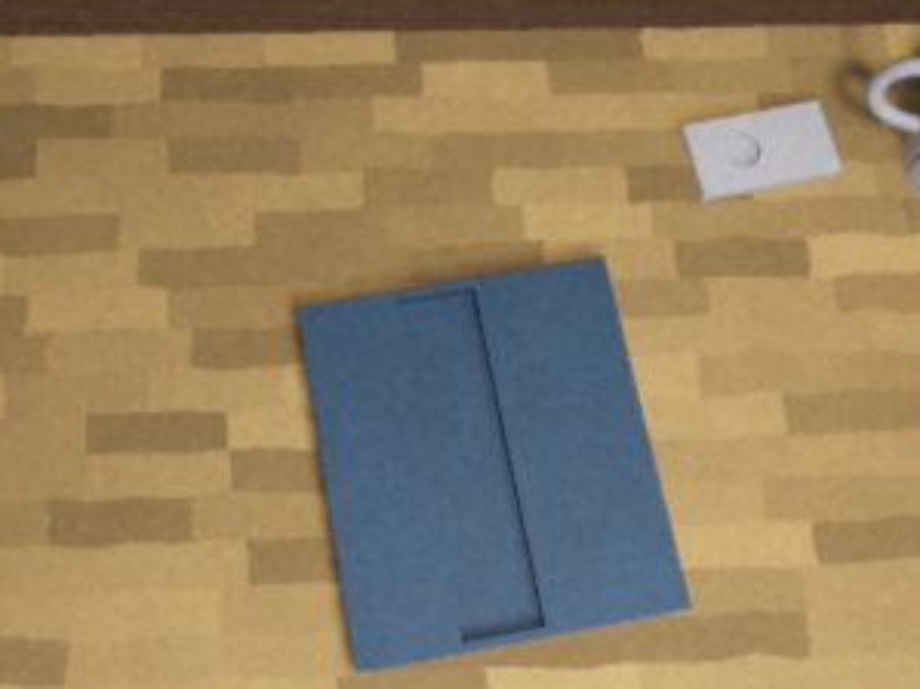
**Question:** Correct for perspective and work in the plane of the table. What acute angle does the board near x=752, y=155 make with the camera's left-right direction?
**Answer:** About 13 degrees

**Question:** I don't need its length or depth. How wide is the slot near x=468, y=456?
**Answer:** About 0.046 meters

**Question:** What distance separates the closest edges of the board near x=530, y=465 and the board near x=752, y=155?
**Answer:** About 0.077 meters

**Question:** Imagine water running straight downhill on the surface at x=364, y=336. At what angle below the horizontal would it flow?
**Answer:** About 0 degrees

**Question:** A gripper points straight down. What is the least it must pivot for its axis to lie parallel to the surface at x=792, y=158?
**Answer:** About 89 degrees

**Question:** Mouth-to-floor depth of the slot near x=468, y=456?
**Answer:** About 0.011 meters

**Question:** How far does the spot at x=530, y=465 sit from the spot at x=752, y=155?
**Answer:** About 0.244 meters

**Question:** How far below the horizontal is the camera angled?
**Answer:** About 76 degrees

